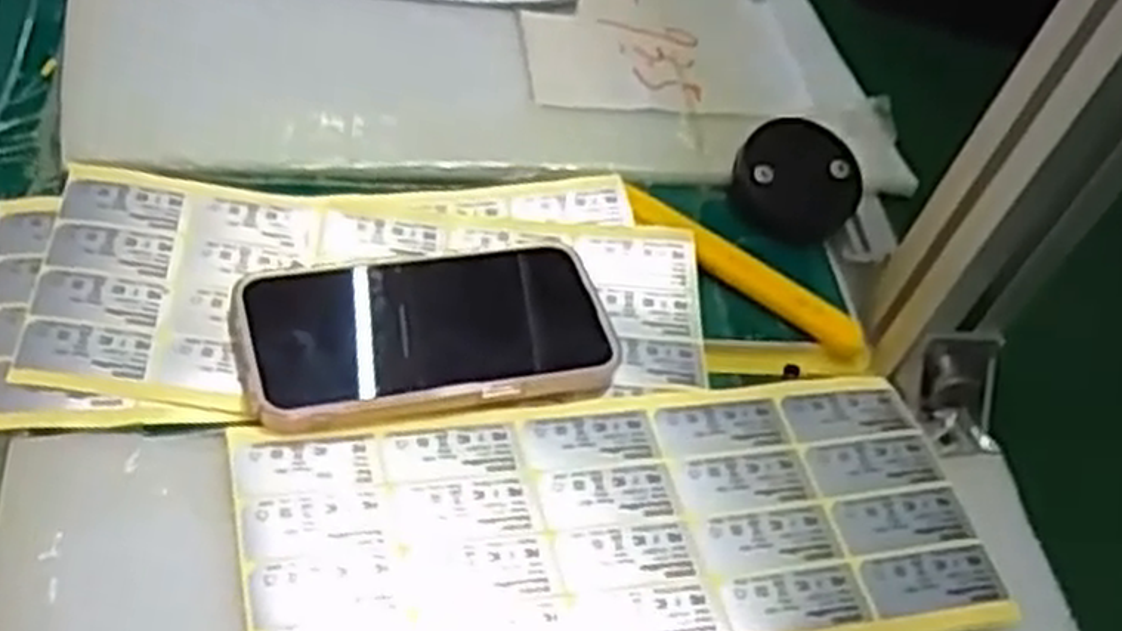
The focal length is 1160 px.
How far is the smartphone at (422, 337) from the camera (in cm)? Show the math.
Edges: (236, 360), (605, 310)
True size parallel to the image plane: about 15.2 cm
Size in the image = sqrt((605 - 236)^2 + (360 - 310)^2) = 372 px
Depth = focal length * true size / size in the image = 1160 * 15.2 / 372 = 47.4 cm
